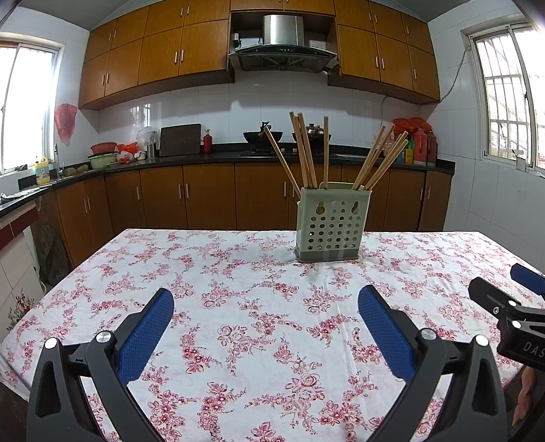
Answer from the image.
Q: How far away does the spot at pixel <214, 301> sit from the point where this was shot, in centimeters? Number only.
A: 29.2
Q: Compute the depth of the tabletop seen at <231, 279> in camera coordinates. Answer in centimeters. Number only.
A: 34.6
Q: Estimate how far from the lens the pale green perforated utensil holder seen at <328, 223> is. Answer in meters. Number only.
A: 0.383
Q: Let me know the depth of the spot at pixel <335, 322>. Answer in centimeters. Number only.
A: 25.6
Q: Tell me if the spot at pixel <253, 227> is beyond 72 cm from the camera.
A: yep
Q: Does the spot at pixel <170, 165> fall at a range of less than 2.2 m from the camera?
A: yep
